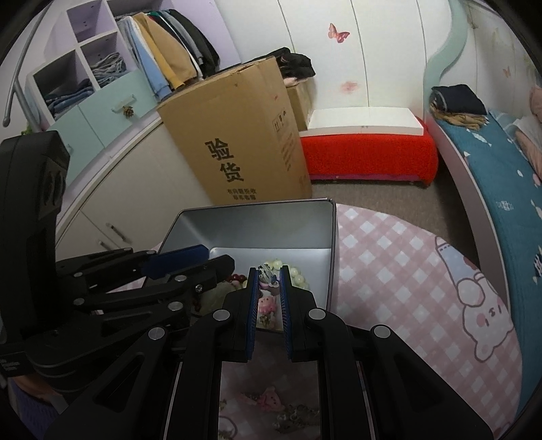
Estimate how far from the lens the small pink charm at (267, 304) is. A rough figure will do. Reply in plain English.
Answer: Relative to the camera, the small pink charm at (267, 304) sits at a depth of 171 millimeters.
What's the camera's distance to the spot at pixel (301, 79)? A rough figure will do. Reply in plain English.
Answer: Looking through the camera, the spot at pixel (301, 79) is about 908 millimeters away.
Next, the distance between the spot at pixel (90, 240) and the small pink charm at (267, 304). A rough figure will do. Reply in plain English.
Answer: Measured in 3D, the distance from the spot at pixel (90, 240) to the small pink charm at (267, 304) is 704 millimeters.
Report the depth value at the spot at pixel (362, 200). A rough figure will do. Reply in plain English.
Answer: From the viewpoint of this photo, the spot at pixel (362, 200) is 1125 millimeters away.
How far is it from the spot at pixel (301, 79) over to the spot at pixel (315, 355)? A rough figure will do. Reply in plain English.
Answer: A string stretched from the spot at pixel (301, 79) to the spot at pixel (315, 355) would measure 1193 millimeters.
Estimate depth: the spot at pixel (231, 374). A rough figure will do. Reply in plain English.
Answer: The camera is separated from the spot at pixel (231, 374) by 144 millimeters.
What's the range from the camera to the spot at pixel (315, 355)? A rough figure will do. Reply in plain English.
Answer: From the lens, the spot at pixel (315, 355) is about 63 millimeters away.
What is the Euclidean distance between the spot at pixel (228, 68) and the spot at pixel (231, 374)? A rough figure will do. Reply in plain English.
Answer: The real-world distance between the spot at pixel (228, 68) and the spot at pixel (231, 374) is approximately 1449 millimeters.
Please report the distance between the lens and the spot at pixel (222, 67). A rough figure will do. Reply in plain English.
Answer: The spot at pixel (222, 67) is at a depth of 1037 millimeters.
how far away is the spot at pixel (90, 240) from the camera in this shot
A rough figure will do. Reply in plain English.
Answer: Relative to the camera, the spot at pixel (90, 240) sits at a depth of 529 millimeters.
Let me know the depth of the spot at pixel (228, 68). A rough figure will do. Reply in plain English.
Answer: The distance from the camera to the spot at pixel (228, 68) is 1036 millimeters.
